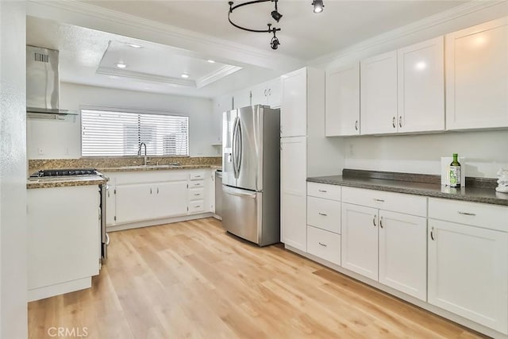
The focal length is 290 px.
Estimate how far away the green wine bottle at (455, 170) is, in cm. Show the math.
Endpoints: (455, 153), (455, 187)
Real size: about 27.1 cm
Size in pixels = 187 - 153 = 34 px
Distance = focal length * real size / size in pixels = 290 * 27.1 / 34 = 231.1 cm
